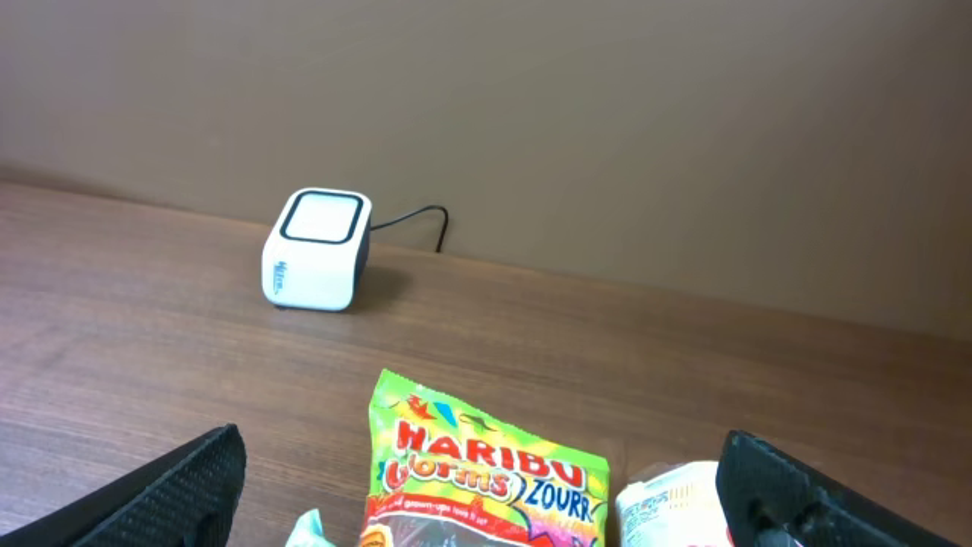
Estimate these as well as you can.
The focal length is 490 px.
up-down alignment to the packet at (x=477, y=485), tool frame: 0.12 meters down
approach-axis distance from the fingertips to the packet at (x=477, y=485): 0.10 meters
